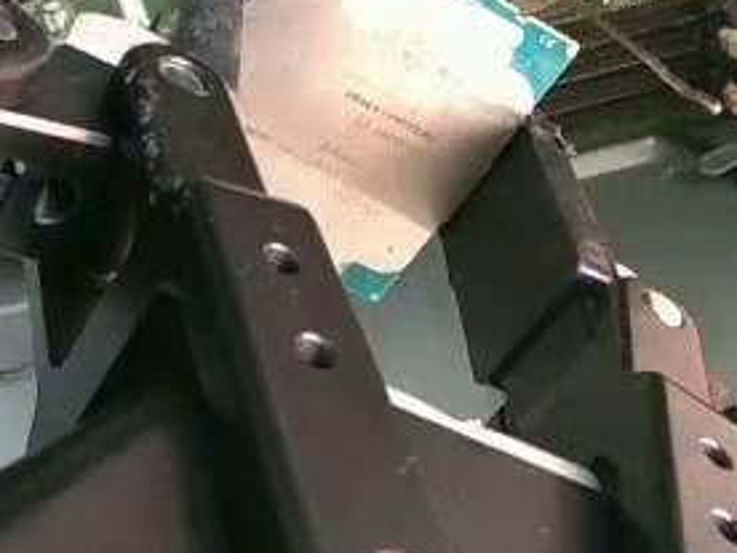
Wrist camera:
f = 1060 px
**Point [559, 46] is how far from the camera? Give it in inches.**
5.6 in

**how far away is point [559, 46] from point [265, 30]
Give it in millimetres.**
40 mm

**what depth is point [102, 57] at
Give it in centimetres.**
11.7 cm

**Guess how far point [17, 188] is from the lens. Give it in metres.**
0.101 m

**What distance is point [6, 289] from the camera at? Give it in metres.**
0.366 m

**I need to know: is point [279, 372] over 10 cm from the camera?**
No

